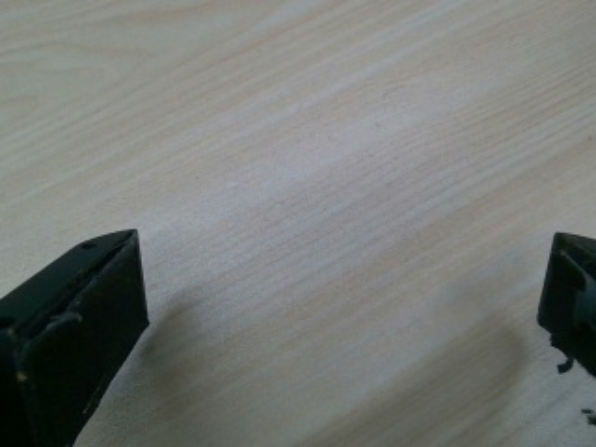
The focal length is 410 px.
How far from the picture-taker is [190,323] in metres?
0.102

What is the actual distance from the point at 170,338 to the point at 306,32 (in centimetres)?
11.1

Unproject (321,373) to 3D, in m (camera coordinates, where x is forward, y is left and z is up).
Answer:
(0.097, -0.006, -0.036)

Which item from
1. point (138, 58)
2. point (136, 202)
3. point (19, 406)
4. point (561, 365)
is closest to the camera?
point (19, 406)

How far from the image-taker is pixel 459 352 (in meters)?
0.098

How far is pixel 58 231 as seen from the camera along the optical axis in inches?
4.46

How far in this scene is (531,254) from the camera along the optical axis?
0.108 m

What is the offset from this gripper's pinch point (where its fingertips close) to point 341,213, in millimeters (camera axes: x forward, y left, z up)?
(1, -1, 10)

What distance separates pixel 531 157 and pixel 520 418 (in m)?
0.074

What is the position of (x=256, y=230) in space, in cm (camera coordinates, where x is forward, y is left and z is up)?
(11.3, 1.2, -0.2)

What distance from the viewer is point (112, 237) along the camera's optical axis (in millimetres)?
82

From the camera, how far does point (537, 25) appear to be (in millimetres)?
144

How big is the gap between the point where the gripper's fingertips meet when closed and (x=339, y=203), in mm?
13

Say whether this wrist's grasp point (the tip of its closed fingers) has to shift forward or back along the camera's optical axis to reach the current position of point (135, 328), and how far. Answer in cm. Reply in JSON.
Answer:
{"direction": "back", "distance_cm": 2.9}

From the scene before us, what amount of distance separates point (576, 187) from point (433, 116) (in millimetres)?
47

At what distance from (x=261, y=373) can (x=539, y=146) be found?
0.106 m

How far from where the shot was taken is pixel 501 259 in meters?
0.108

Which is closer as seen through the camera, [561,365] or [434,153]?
[561,365]

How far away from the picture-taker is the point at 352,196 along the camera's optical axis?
0.116m

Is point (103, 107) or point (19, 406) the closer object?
point (19, 406)

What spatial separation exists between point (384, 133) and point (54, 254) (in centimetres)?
10.1

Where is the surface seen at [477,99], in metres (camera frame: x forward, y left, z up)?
(0.131, -0.059, 0.041)

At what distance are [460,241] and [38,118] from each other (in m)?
0.135

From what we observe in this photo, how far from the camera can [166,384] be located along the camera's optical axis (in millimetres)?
97

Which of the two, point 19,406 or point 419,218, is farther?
point 419,218

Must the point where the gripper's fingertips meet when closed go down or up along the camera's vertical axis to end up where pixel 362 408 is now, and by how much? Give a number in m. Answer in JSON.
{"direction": "down", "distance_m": 0.036}

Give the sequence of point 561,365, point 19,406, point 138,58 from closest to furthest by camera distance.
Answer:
point 19,406, point 561,365, point 138,58
